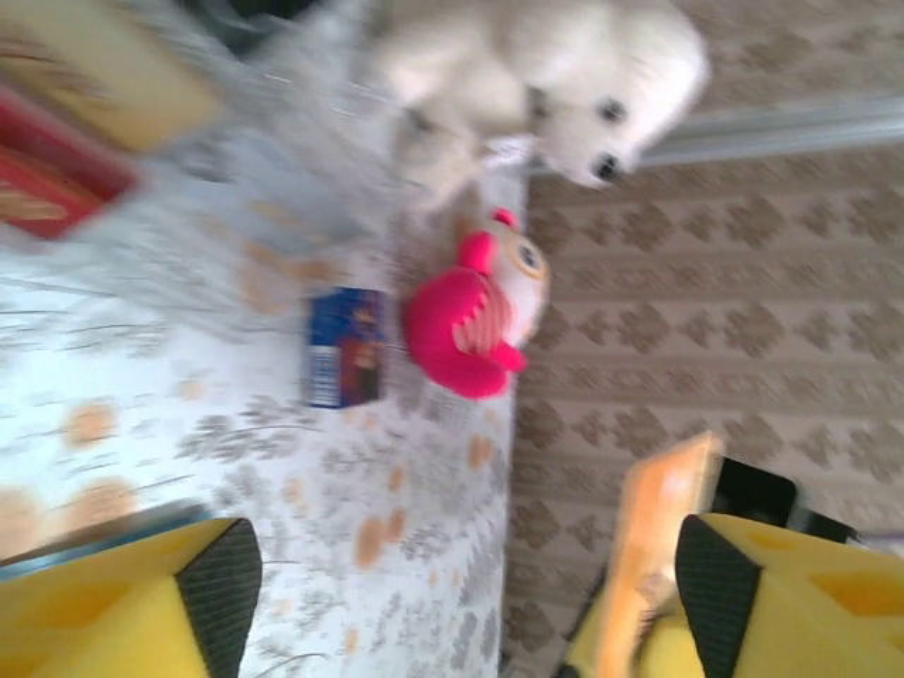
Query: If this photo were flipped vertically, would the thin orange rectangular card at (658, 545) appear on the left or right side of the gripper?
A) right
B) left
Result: A
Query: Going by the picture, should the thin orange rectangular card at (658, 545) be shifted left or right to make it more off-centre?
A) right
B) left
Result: A
